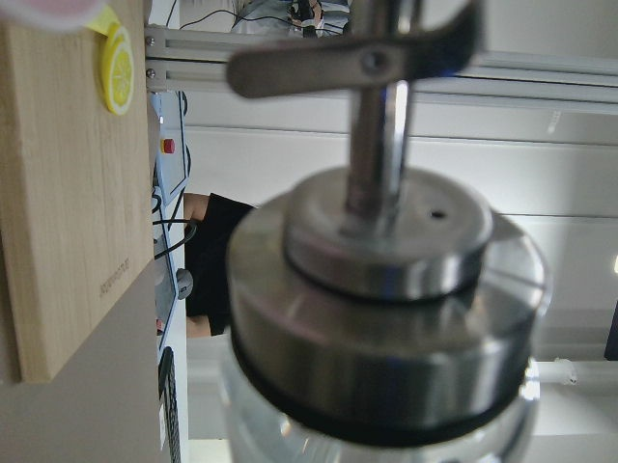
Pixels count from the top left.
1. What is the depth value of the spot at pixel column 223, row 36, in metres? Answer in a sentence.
Seen from the camera, the spot at pixel column 223, row 36 lies at a depth of 0.485 m.
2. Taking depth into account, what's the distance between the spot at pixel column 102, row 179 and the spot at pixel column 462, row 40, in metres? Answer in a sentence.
Measured in 3D, the distance from the spot at pixel column 102, row 179 to the spot at pixel column 462, row 40 is 0.302 m.
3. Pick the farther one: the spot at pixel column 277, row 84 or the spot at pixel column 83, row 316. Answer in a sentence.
Looking at the spot at pixel column 277, row 84 and the spot at pixel column 83, row 316, the one further back is the spot at pixel column 83, row 316.
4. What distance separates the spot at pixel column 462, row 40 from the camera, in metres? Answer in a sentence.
Looking through the camera, the spot at pixel column 462, row 40 is about 0.126 m away.
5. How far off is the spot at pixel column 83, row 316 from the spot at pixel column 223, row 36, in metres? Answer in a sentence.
Between the spot at pixel column 223, row 36 and the spot at pixel column 83, row 316, the distance is 0.326 m.
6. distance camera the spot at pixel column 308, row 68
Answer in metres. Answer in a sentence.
The distance between the lens and the spot at pixel column 308, row 68 is 0.127 m.
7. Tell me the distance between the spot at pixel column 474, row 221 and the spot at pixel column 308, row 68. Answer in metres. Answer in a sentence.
The segment joining the spot at pixel column 474, row 221 and the spot at pixel column 308, row 68 has a length of 0.085 m.
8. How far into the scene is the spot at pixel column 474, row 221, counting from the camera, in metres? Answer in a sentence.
From the viewpoint of this photo, the spot at pixel column 474, row 221 is 0.167 m away.
